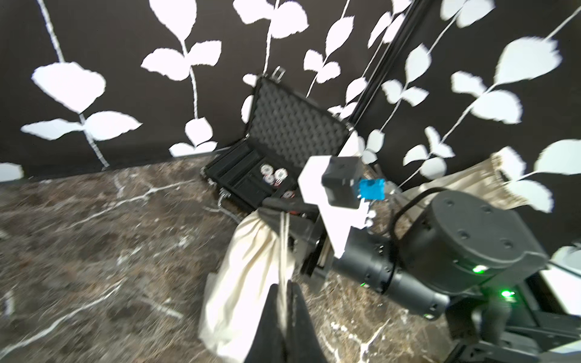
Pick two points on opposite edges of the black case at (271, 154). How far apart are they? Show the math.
True size ≈ 32.5 cm
Edges: (238, 205), (308, 100)
Apparent size = sqrt((308 - 238)^2 + (205 - 100)^2) = 126 px
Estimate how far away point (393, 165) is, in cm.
83.4
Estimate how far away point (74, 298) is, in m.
0.361
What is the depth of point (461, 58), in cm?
59.8
